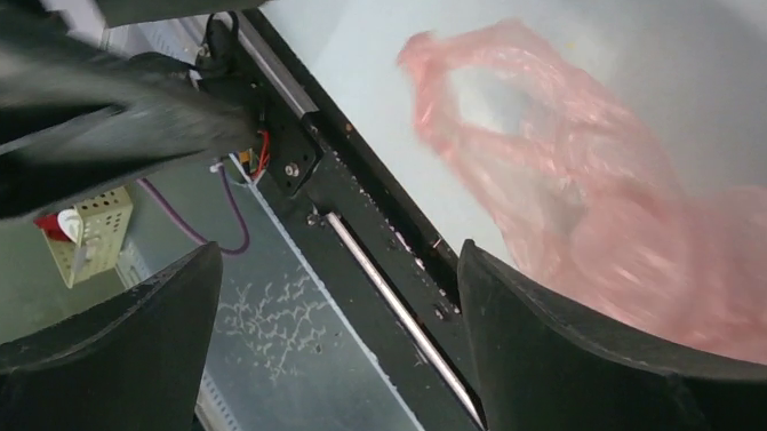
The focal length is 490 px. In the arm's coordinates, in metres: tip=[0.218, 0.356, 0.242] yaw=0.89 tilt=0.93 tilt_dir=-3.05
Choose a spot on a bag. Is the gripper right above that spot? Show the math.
Bag: at (697, 268)
Spot straight below the gripper: (582, 151)
Error right in the picture ≈ 0.071 m
Error up in the picture ≈ -0.059 m
Picture right, in the arm's axes = (cos(yaw), sin(yaw)) = (cos(0.89), sin(0.89)) = (0.629, 0.777)
Picture up, in the arm's axes = (-sin(yaw), cos(yaw)) = (-0.777, 0.629)
Move = error right · picture right + error up · picture up = 0.071 · (0.629, 0.777) + (-0.059) · (-0.777, 0.629) = (0.091, 0.018) m
New position = tip + move = (0.218, 0.356) + (0.091, 0.018) = (0.309, 0.374) m
Distance to move = √(0.091² + 0.018²) = 0.093 m
Lined up (within 0.02 m)? 0.093 ≥ 0.02, so no
